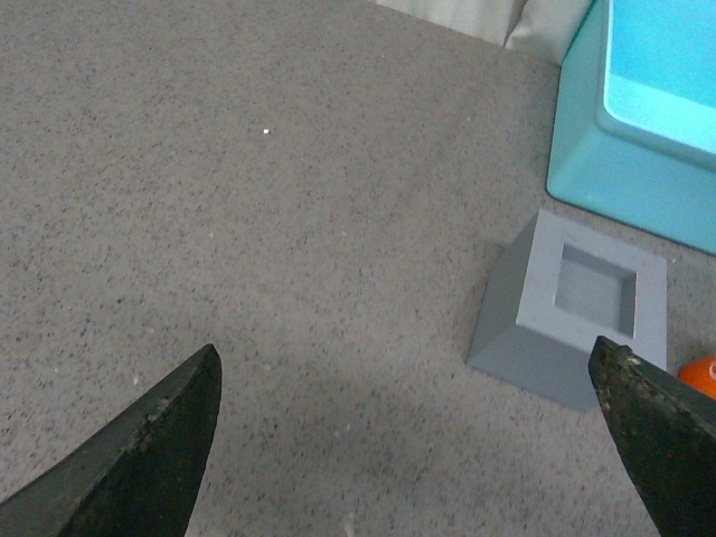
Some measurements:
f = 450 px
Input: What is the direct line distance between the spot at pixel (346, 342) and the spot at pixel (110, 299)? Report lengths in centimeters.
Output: about 16.3 cm
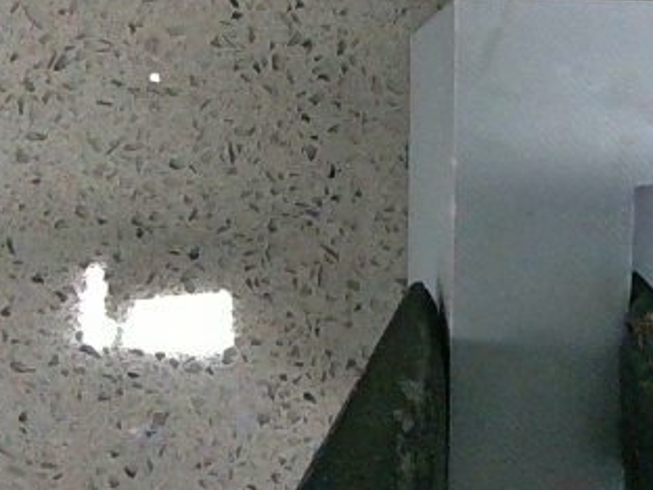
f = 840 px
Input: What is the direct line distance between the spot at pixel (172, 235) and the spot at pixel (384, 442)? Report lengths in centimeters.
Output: about 10.0 cm
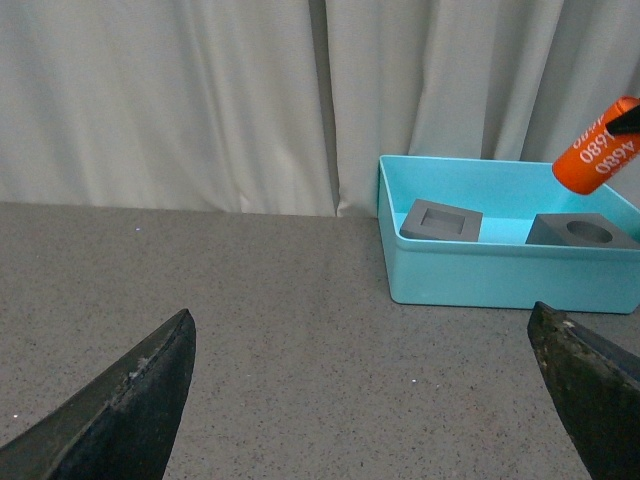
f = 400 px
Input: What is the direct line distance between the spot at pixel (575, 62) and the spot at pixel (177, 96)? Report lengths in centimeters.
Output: about 56.3 cm
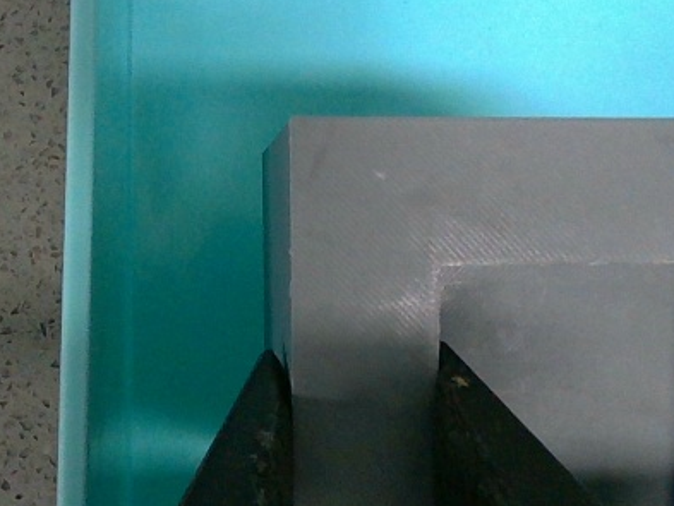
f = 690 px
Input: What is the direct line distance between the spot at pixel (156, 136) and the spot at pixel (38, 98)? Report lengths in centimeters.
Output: about 3.6 cm
